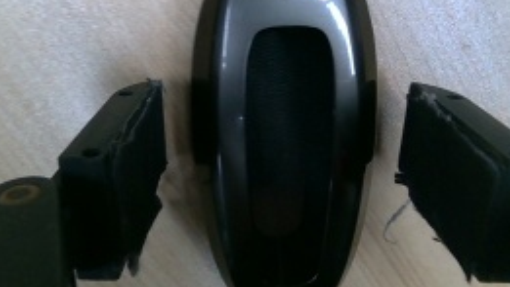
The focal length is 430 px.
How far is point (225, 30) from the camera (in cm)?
7.6
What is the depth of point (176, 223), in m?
0.12
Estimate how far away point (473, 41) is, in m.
0.11
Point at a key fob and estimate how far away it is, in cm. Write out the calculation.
Position in the image: (282, 61)
Opposite edges: (194, 134), (374, 134)
Apparent span = 374 − 194 = 180 px
Physical span ≈ 3.5 cm
Depth = focal length × physical span ÷ apparent span = 430 × 3.5 ÷ 180 = 8.4 cm
